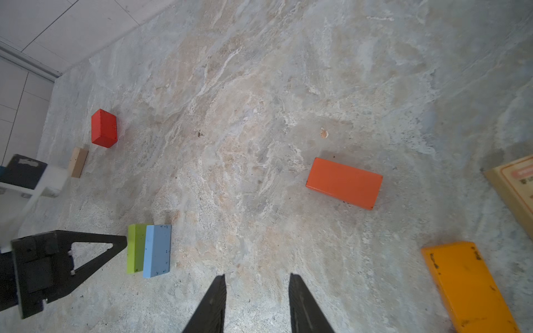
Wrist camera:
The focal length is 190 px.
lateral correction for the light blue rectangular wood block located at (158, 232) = Left by 5 inches
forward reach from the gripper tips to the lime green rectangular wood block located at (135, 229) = 6 inches
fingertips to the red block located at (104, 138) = 16 inches
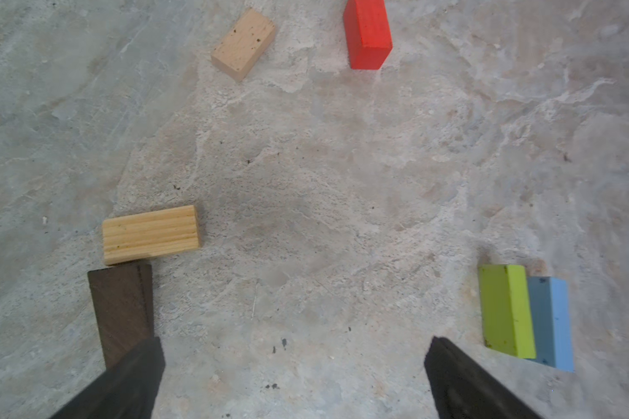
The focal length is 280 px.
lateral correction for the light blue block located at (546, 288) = Right by 8 inches
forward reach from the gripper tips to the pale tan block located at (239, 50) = 8 inches
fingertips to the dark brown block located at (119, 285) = 5 inches
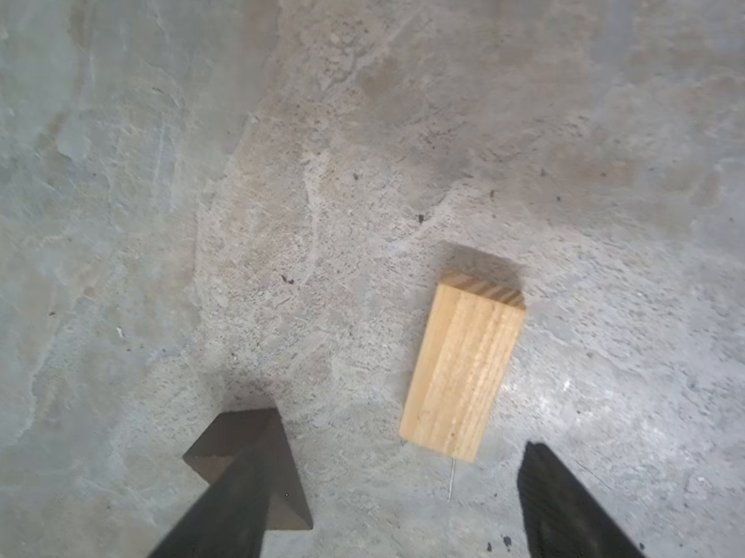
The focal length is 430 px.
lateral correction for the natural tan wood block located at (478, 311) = Right by 1 inch
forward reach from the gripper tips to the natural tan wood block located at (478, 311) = 2 inches
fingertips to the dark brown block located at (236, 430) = 4 inches
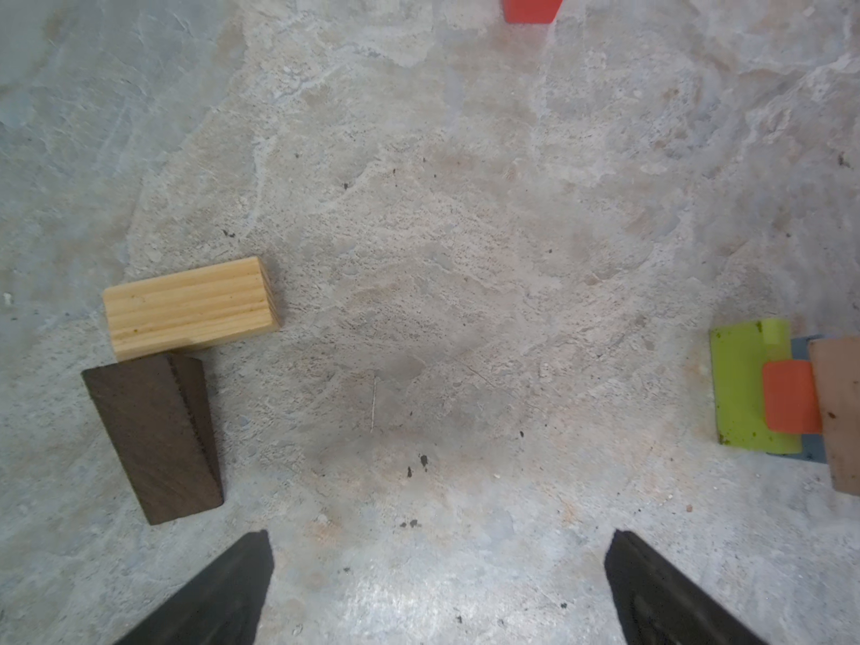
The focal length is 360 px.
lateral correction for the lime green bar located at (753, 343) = Right by 6 inches
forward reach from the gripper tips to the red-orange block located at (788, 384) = 3 inches
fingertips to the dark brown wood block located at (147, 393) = 5 inches
